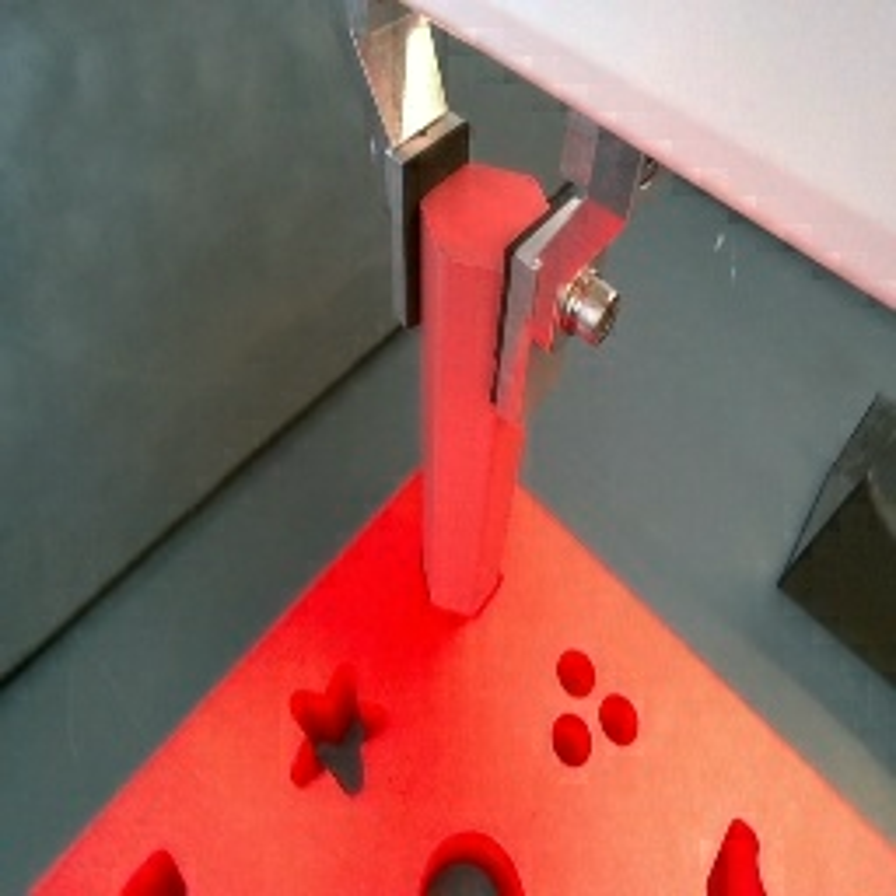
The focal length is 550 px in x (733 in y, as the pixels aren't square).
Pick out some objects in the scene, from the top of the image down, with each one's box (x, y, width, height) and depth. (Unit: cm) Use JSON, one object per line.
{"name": "black block", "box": [780, 399, 116, 283], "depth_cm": 26.0}
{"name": "red board with holes", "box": [35, 480, 861, 416], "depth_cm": 21.4}

